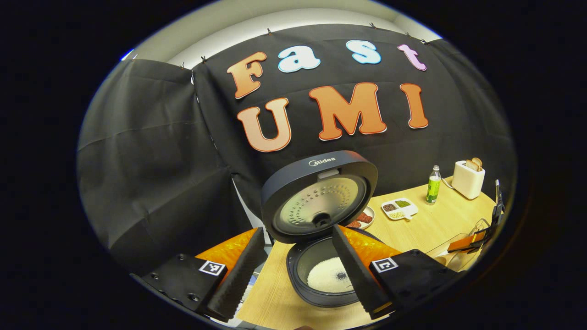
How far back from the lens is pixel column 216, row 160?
From where the picture was taken, pixel column 216, row 160 is about 33.9 inches away.

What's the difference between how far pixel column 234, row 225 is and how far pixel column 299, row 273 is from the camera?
Measured from the camera, pixel column 234, row 225 sits behind pixel column 299, row 273 by 24.7 inches.

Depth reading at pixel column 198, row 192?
Pixel column 198, row 192 appears at a camera distance of 25.0 inches.

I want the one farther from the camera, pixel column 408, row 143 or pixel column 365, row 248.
Of pixel column 408, row 143 and pixel column 365, row 248, the one sitting further away is pixel column 408, row 143.

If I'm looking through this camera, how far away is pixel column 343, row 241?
The range from the camera to pixel column 343, row 241 is 4.1 inches.

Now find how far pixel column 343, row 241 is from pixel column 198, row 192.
Taking depth into account, pixel column 198, row 192 and pixel column 343, row 241 are 29.9 inches apart.

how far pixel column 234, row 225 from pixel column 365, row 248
The distance from pixel column 234, row 225 to pixel column 365, row 248 is 39.1 inches.

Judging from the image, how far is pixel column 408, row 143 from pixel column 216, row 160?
Straight-line distance, pixel column 408, row 143 to pixel column 216, row 160: 46.1 inches.

